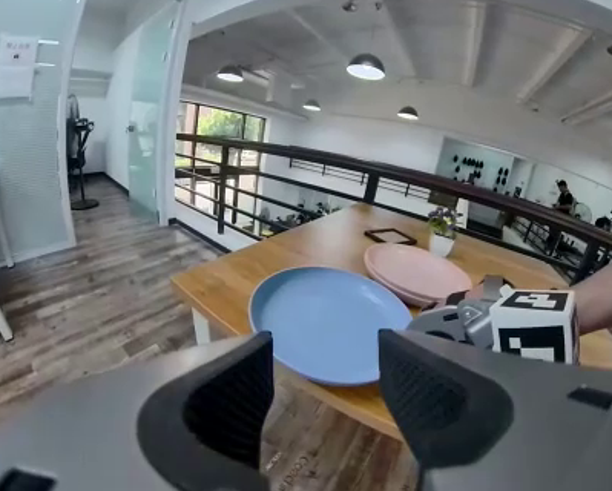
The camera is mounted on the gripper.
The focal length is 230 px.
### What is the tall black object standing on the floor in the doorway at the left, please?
A standing fan

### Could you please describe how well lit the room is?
The room is brightly lit, with daylight coming in through a large window.

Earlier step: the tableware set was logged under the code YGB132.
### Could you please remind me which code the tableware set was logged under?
YGB132

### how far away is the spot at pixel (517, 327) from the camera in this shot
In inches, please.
5.0 inches

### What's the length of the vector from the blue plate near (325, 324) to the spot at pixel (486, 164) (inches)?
272.8 inches

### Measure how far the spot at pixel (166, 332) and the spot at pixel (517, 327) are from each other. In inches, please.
56.4 inches

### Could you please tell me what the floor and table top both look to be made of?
Wood or wood-look material

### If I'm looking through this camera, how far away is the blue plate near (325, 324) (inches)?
13.7 inches

